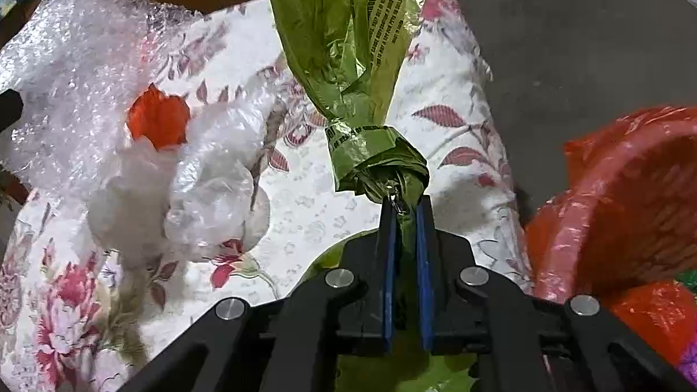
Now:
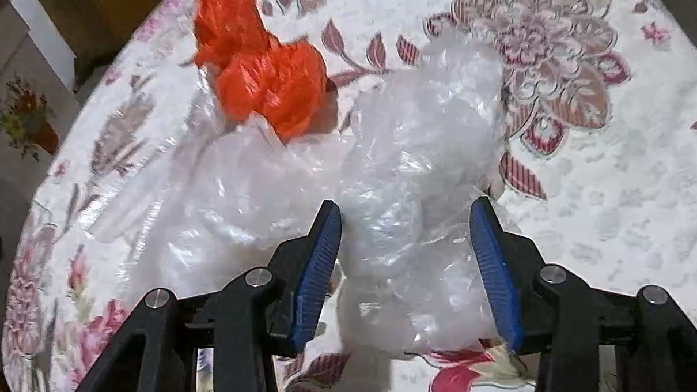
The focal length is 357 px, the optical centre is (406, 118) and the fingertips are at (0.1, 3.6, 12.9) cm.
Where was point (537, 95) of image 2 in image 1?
[304, 111]
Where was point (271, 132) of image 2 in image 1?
[150, 145]
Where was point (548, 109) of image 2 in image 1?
[306, 119]
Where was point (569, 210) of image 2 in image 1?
[301, 176]
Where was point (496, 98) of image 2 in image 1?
[265, 116]
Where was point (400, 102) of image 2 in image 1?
[209, 120]
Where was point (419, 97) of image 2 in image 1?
[219, 117]
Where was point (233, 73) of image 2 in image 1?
[135, 115]
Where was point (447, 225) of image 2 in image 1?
[217, 178]
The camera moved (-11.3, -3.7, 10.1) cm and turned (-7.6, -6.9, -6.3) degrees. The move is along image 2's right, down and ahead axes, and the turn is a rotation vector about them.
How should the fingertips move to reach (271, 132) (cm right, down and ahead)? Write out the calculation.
In image 1: (150, 145)
Lens distortion: too large to triangulate
Depth: about 14.7 cm
Right of the camera: about -5.9 cm
Down from the camera: about 0.6 cm
Offset = (right, down, depth) - fingertips = (-5.9, 0.6, 14.7) - (0.1, 3.6, 12.9) = (-6.0, -3.0, 1.8) cm
Between the fingers? no
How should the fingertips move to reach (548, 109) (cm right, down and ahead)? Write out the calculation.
In image 1: (306, 119)
Lens distortion: small
Corrected for the turn = (306, 119) rotated by (7.6, 6.9, 6.3) degrees = (353, 63)
Parallax in x = 353 - 548 = -195 px
Pixels from centre = 353 - 406 = -53 px
Depth = (focal length * move right - pixels from centre * move ahead) / parallax = (357 * (-11.3) - (-53) * 10.1) / (-195) = (-4034.1 - (-535.3)) / (-195) = -3498.8 / (-195) = 17.9 cm
Right of the camera: about 7.5 cm
Down from the camera: about -0.5 cm
Offset = (right, down, depth) - fingertips = (7.5, -0.5, 17.9) - (0.1, 3.6, 12.9) = (7.4, -4.1, 5.0) cm
Between the fingers? no
